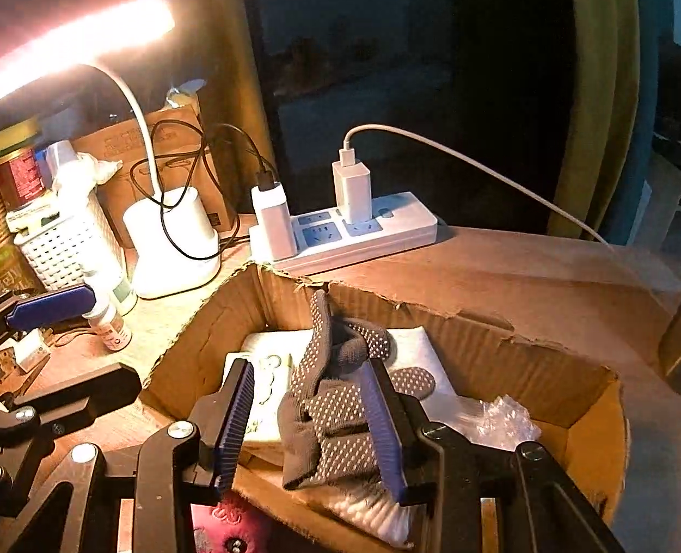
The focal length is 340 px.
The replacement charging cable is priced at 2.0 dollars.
From the camera, how far is the spot near <230, 538>? Give it in m. Answer: 0.130
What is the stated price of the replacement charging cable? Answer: 2.0 dollars
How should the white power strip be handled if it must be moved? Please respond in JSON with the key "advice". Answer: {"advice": "Unplug the attached chargers first, then lift the strip by its casing with dry hands, without pulling on the cables."}
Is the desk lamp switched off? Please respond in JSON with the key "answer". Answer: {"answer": "no"}
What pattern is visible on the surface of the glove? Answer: Small, light-coloured dots
